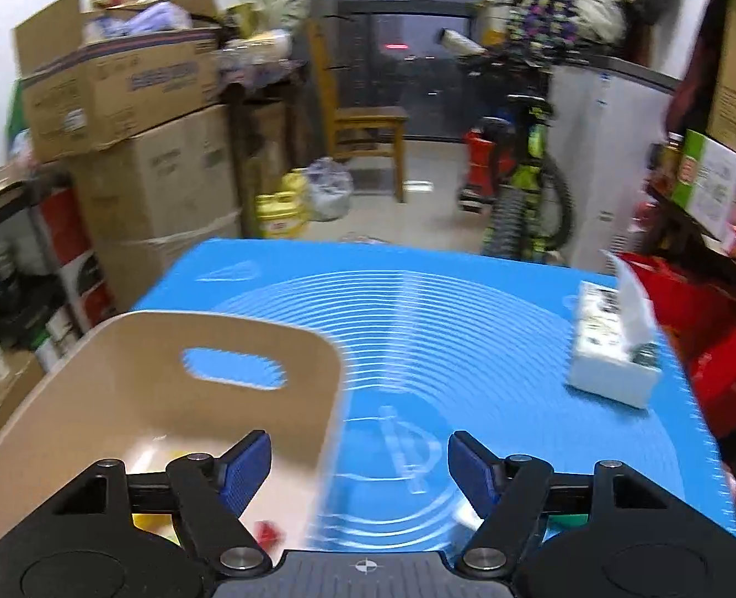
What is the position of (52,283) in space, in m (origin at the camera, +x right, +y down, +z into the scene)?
(-0.806, -0.065, 0.832)

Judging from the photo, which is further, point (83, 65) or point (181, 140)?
point (181, 140)

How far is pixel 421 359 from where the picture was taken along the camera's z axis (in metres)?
0.395

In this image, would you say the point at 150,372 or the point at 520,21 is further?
the point at 520,21

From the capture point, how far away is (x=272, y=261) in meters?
0.564

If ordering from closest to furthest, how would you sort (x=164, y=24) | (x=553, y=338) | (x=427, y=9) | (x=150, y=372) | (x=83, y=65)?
1. (x=150, y=372)
2. (x=553, y=338)
3. (x=83, y=65)
4. (x=164, y=24)
5. (x=427, y=9)

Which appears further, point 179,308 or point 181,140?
point 181,140

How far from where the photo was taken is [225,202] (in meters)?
1.129

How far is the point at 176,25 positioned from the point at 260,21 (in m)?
0.829

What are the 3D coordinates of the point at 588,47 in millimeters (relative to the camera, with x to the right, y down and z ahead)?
(957, -1148, 1383)

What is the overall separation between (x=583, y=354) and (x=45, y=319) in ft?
3.702

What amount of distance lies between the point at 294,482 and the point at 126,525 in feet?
0.812

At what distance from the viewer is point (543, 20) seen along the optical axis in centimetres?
145.6

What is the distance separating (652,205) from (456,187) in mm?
1231

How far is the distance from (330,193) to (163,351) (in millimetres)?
1507

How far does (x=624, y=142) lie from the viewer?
42.53 inches

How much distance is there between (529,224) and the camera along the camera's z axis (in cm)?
82.9

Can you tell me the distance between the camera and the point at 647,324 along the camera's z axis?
298 mm

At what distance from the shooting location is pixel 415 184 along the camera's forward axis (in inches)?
85.30

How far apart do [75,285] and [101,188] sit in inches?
11.55

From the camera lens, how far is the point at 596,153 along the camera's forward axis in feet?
3.786

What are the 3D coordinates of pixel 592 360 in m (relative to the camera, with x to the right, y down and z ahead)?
(0.203, 0.051, 0.331)

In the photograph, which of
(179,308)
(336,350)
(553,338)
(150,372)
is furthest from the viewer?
(179,308)
